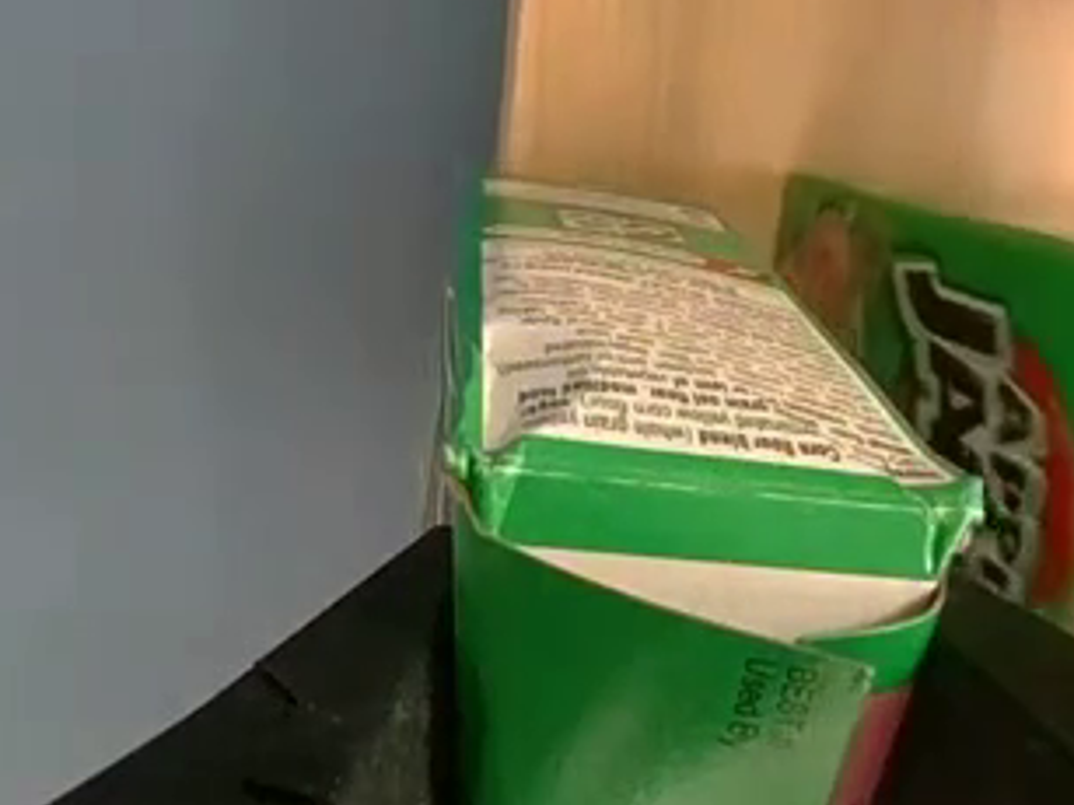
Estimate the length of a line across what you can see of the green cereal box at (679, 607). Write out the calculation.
Physical span: about 3.4 cm
Endpoints: (456, 602), (931, 614)
Span in pixels = sqrt((931 - 456)^2 + (614 - 602)^2) = 475 px
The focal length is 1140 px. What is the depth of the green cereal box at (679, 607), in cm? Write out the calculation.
Depth = focal length * physical span / span in pixels = 1140 * 3.4 / 475 = 8.2 cm
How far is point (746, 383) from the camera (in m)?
0.095
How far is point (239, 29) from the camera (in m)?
0.227
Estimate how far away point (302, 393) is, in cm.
25.0
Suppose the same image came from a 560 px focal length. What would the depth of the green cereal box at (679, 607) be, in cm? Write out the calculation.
Depth = focal length * physical span / span in pixels = 560 * 3.4 / 475 = 4.0 cm
